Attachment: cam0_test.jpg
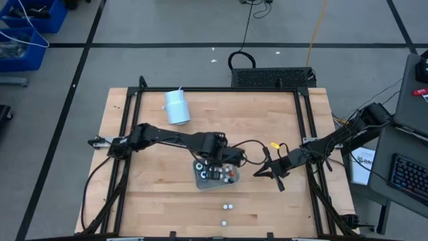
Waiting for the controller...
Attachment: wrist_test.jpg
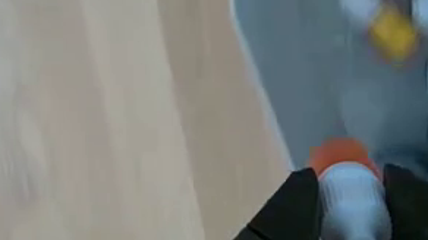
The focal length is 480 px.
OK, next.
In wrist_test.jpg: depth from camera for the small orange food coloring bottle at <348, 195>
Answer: 9.1 cm.
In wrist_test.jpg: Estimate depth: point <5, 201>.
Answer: 33.9 cm.
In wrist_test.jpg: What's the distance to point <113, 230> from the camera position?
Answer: 31.1 cm.
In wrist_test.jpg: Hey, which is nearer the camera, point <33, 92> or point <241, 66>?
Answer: Point <241, 66>.
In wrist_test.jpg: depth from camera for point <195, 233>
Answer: 28.9 cm.
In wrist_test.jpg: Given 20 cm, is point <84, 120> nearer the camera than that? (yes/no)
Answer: No.
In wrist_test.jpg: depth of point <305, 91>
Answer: 24.2 cm.
